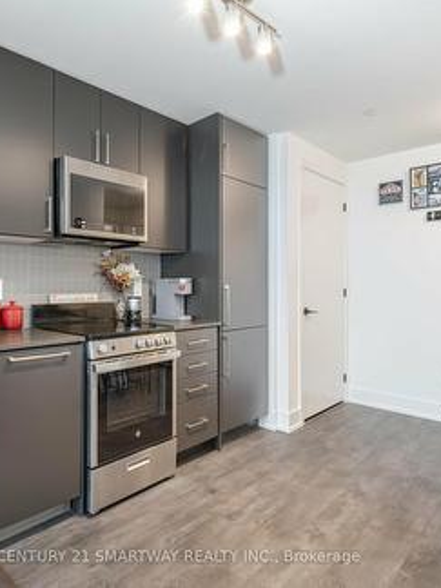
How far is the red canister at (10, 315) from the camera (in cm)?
236.9
